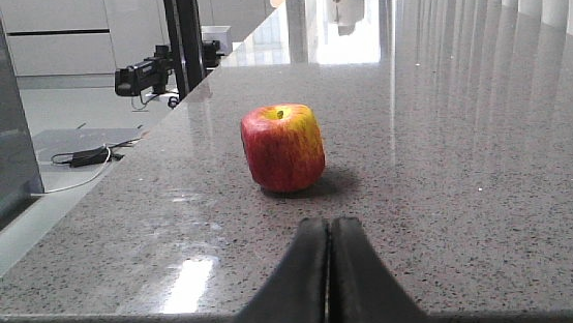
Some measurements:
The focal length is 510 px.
(1) Do you see an apple anywhere?
Solution: yes
